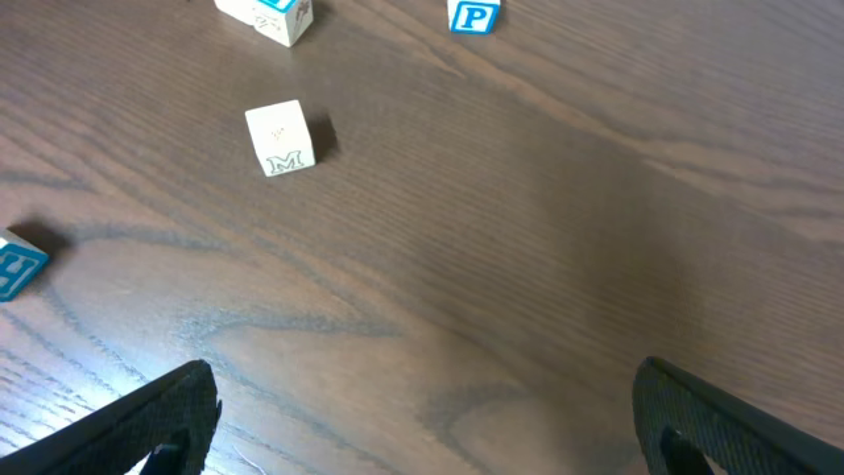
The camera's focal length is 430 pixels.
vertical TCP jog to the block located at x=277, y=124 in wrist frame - 29 millimetres up
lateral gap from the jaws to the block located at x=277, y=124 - 80 millimetres left
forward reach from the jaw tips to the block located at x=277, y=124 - 170 millimetres
